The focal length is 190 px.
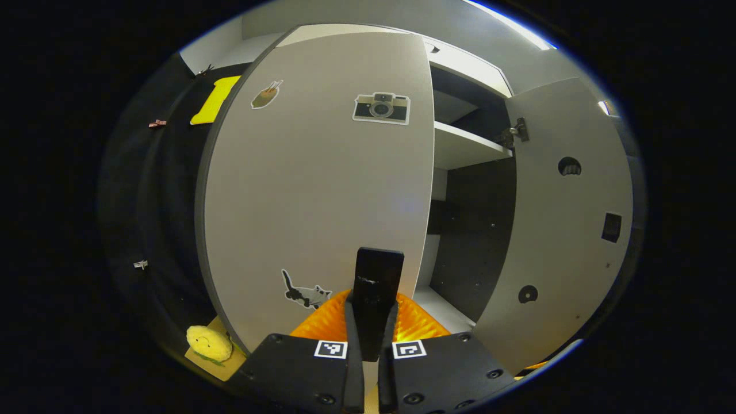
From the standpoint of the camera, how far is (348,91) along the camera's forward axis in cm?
17.1

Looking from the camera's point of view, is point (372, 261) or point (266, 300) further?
point (266, 300)

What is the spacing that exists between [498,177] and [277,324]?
0.498 meters

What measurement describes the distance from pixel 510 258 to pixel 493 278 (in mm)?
70

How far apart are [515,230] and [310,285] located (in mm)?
347

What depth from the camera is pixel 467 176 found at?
1.424ft

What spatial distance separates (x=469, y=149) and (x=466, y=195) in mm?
166

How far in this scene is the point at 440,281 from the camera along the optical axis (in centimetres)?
51.0

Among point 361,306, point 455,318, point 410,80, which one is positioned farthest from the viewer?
point 455,318

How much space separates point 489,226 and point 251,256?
0.438 m

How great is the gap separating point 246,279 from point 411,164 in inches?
9.93

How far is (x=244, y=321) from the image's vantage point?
0.635 ft

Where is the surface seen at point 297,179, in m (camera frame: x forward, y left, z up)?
(0.179, 0.071, 0.035)

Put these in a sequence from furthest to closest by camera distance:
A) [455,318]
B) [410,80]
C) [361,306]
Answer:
[455,318] > [410,80] > [361,306]

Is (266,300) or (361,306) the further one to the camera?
(266,300)

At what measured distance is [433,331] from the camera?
7.5cm

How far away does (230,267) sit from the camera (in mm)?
188

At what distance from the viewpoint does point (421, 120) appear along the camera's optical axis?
167 mm

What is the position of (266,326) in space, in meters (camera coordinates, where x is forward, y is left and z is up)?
(0.191, 0.148, -0.198)

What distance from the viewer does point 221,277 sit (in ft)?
0.621

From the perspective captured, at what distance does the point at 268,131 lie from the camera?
0.180 meters

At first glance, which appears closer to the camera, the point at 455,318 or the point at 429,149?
the point at 429,149

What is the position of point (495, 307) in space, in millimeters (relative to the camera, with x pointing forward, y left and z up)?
(251, -260, -224)
